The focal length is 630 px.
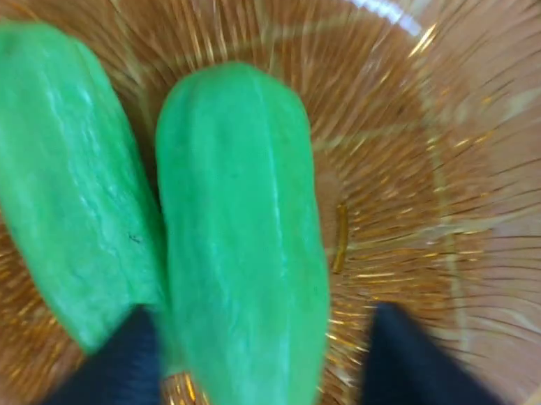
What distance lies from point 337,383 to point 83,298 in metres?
0.094

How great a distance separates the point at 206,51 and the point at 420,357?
0.127 m

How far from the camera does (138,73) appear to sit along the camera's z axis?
0.637 ft

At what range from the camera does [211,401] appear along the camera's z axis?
17.0 cm

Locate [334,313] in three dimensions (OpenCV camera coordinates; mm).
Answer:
(21, 37, 210)

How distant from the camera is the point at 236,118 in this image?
155mm

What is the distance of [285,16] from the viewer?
0.622ft

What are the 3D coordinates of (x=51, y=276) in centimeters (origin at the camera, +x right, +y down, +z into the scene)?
(-5.7, 1.9, 16.2)

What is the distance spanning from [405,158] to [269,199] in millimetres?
62

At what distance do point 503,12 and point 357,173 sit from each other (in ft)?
0.212

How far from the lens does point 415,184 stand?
199 millimetres

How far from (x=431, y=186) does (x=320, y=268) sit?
0.052 meters

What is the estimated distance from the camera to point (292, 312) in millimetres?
159

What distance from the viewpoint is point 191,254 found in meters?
0.158

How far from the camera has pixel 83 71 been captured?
0.540ft

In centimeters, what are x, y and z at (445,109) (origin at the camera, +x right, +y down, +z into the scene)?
(5.4, -2.9, 19.7)

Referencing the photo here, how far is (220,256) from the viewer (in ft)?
0.505

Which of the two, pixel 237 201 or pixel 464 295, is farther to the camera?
pixel 464 295

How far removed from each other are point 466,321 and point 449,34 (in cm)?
9.4
